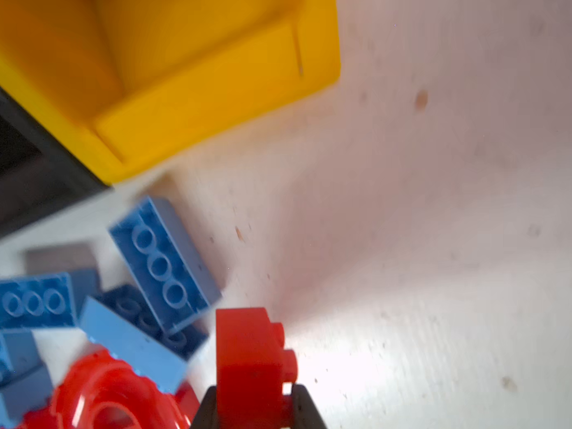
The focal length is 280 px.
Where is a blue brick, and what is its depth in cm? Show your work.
Location: (174, 280)
Endpoints: (134, 210), (196, 319)
Size in the image = sqrt((196 - 134)^2 + (319 - 210)^2) = 125 px
True size ≈ 6.3 cm
Depth = focal length * true size / size in the image = 280 * 6.3 / 125 = 14.1 cm
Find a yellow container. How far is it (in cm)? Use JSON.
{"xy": [79, 70], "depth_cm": 12.6}
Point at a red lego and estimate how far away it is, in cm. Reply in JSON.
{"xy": [257, 366], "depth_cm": 7.6}
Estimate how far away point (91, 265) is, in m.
0.183
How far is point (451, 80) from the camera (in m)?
0.130
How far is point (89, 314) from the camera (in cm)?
14.9
